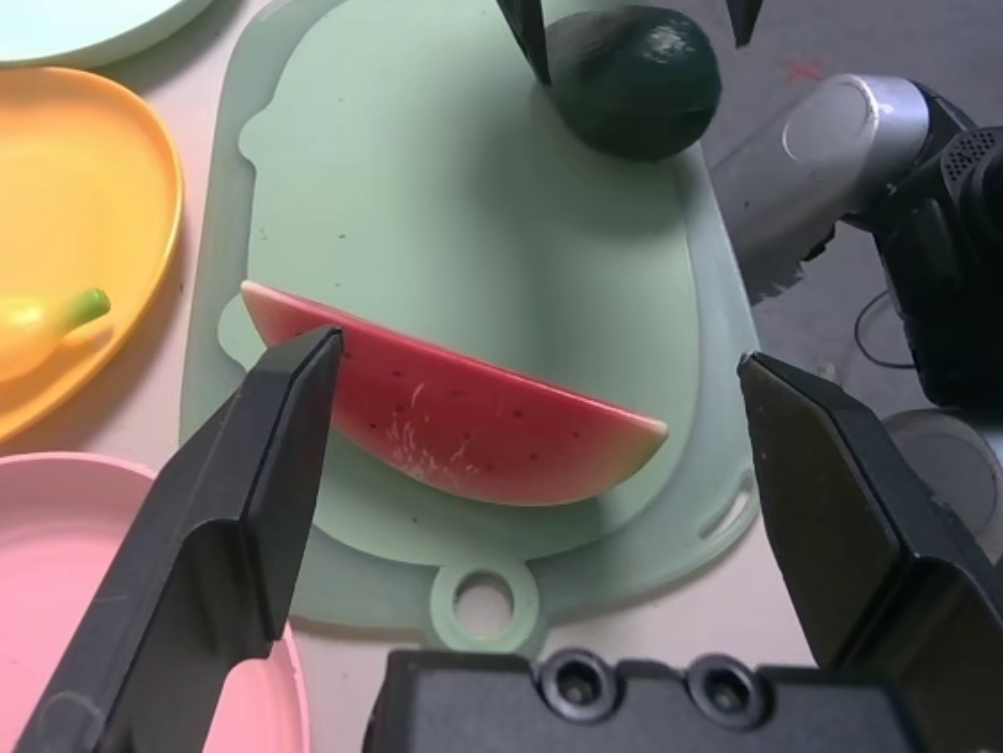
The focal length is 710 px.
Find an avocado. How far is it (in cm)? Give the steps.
Location: (633, 72)
Edge pixels: (549, 89), (718, 78)
Span in the image = √((718 - 549)² + (89 - 78)²) = 169 px
Real span ≈ 6.5 cm
Depth = focal length · real span / span in the image = 710 · 6.5 / 169 = 27.3 cm
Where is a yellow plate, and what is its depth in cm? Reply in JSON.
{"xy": [45, 179], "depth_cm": 30.3}
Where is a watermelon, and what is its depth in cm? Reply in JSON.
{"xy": [474, 430], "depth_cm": 17.7}
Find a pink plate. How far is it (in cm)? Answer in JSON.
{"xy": [13, 537], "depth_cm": 21.5}
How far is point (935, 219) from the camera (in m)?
0.403
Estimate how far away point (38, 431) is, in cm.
24.2
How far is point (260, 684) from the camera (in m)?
0.191
